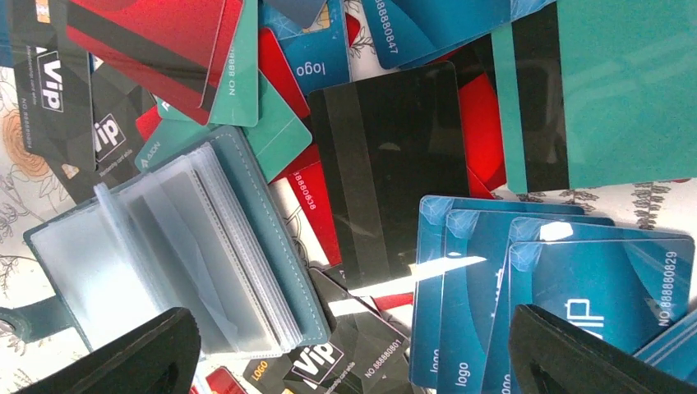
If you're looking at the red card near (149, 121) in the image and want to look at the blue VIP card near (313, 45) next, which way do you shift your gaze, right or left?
right
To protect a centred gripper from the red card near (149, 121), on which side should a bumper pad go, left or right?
left
